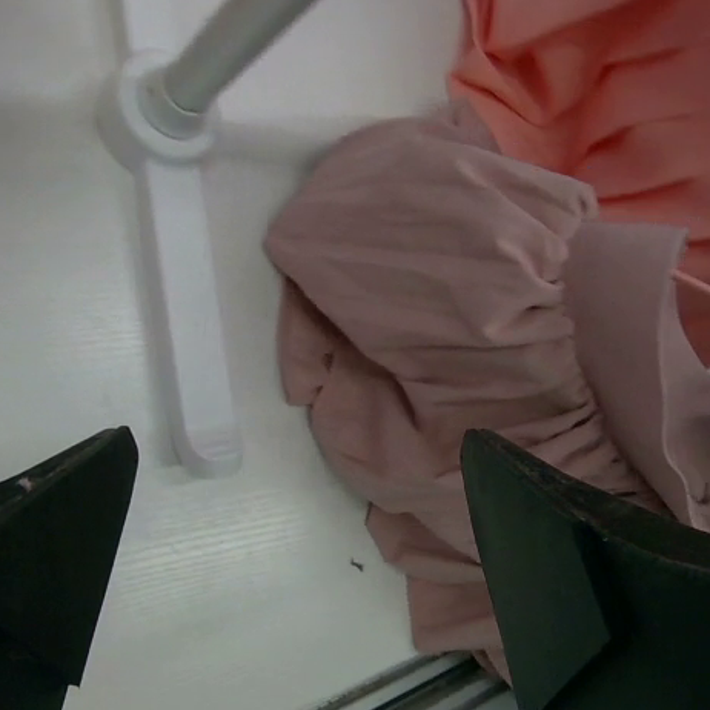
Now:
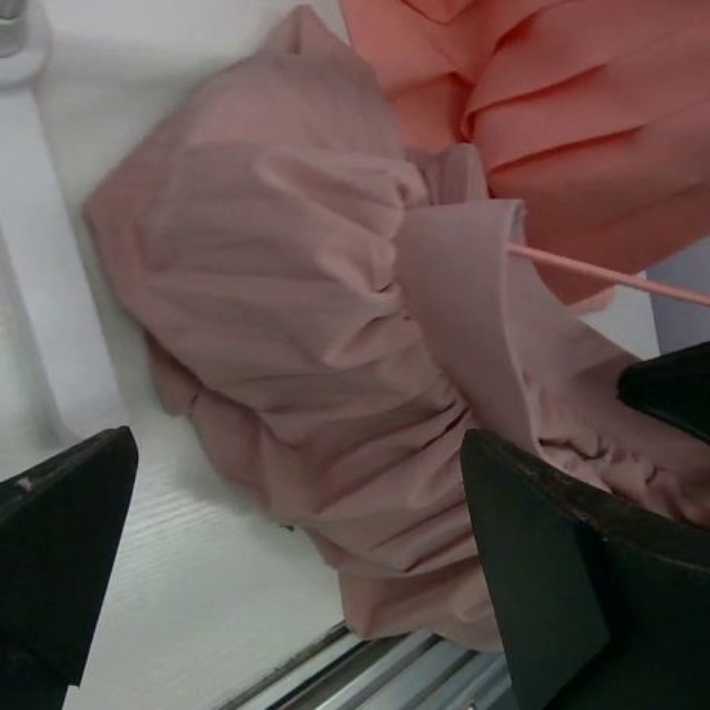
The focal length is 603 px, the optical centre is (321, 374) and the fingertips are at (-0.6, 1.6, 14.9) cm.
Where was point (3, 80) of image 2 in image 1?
[180, 156]
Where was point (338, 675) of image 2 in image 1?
out of view
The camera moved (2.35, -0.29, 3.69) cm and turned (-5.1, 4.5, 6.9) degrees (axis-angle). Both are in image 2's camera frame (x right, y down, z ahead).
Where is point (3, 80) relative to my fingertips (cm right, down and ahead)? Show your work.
Same point in image 1: (180, 156)
Lens distortion: small
Corrected for the turn = (180, 156) rotated by (5.1, -4.5, -6.9) degrees = (93, 110)
Parallax in x = 93 − 3 = 90 px
Pixels from centre = 93 − 321 = -228 px
Depth = (focal length × move right − pixels from centre × move ahead) / parallax = (603 × 2.35 − (-228) × 3.69) / 90 = (1417.05 − (-841.32)) / 90 = 2258.37 / 90 = 25.1 cm
Right of the camera ≈ -13.4 cm
Down from the camera ≈ -12.4 cm
Offset = (right, down, depth) − fingertips = (-13.4, -12.4, 25.1) − (-0.6, 1.6, 14.9) = (-12.8, -14.0, 10.2) cm
Would the fingertips close on that exact spot? no
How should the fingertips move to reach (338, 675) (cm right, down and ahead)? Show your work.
Same point in image 1: out of view, so can't triangulate
Depth ≈ 35.7 cm
Right of the camera ≈ 1.1 cm
Down from the camera ≈ 18.0 cm
Offset = (right, down, depth) − fingertips = (1.1, 18.0, 35.7) − (-0.6, 1.6, 14.9) = (1.7, 16.4, 20.8) cm
Would the fingertips close on that exact spot? no
